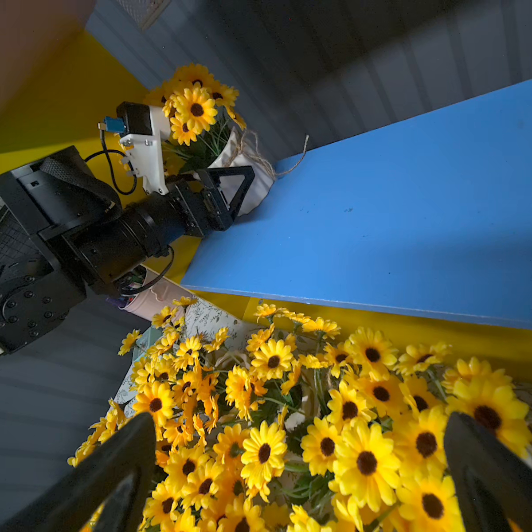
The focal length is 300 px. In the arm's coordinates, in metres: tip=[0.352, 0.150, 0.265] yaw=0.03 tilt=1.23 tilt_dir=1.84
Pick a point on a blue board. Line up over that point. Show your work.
Blue board: at (467, 184)
Where the gripper would land: (409, 470)
Offset right in the image ~ 0.083 m
Offset up in the image ~ 0.174 m
Image right, in the arm's axes = (cos(yaw), sin(yaw)) = (cos(0.03), sin(0.03)) = (1.000, 0.030)
Image up, in the arm's axes = (-sin(yaw), cos(yaw)) = (-0.030, 1.000)
Move = offset right * image right + offset up * image up = 0.083 * (1.000, 0.030) + 0.174 * (-0.030, 1.000) = (0.078, 0.176) m
New position = tip + move = (0.352, 0.150) + (0.078, 0.176) = (0.430, 0.326) m
Distance to move = sqrt(0.078**2 + 0.176**2) = 0.193 m
Already lined up (within 0.02 m)? 0.193 >= 0.02, so no
